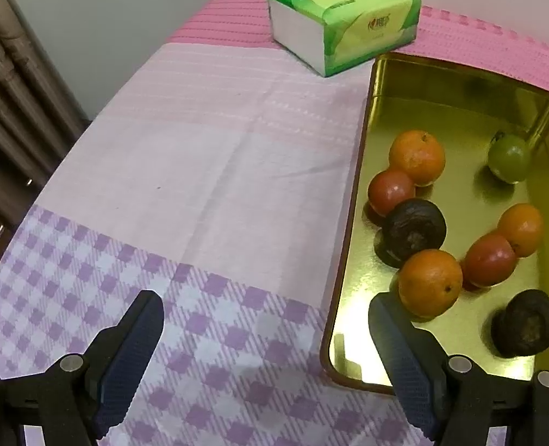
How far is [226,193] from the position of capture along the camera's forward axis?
232 millimetres

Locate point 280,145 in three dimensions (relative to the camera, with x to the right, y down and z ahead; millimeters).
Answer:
(5, -58, 248)

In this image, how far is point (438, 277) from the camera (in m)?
0.157

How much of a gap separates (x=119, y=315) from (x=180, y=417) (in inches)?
3.08

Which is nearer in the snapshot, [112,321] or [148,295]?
[148,295]

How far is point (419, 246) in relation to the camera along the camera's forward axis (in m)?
0.176

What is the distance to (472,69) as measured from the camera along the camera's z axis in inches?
8.34

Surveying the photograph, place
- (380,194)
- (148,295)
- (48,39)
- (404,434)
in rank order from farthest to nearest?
(48,39) → (380,194) → (404,434) → (148,295)

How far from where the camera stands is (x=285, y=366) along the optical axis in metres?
0.173

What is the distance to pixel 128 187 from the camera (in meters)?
0.247

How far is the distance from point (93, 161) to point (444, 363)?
0.299 metres

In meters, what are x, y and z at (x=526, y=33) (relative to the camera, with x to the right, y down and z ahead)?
(0.340, -0.244, 0.298)

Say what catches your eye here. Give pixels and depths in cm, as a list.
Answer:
- worktop [209,164]: 24.7 cm

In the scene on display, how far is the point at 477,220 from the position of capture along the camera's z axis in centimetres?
20.1

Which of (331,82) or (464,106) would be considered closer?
(464,106)

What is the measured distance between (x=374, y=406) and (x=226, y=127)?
228 mm

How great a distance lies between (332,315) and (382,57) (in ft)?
0.647

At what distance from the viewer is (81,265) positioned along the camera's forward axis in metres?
0.219
